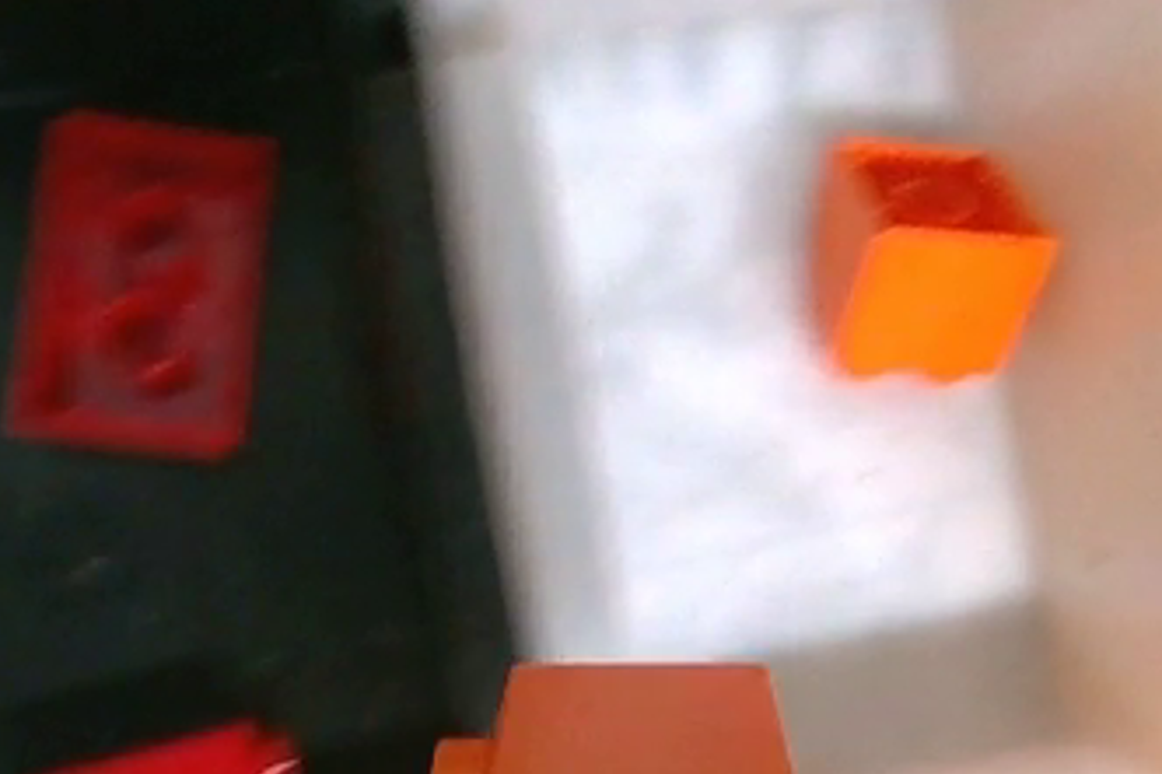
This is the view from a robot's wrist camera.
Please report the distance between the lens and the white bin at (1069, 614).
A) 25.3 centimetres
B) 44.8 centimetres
A

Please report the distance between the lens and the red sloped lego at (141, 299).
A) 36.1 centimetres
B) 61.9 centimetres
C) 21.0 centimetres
C

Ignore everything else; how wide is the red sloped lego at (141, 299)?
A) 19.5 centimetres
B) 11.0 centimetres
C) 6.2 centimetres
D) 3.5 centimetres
D

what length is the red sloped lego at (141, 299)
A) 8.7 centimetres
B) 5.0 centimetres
B

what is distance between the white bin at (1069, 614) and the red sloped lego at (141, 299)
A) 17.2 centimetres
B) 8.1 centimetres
A

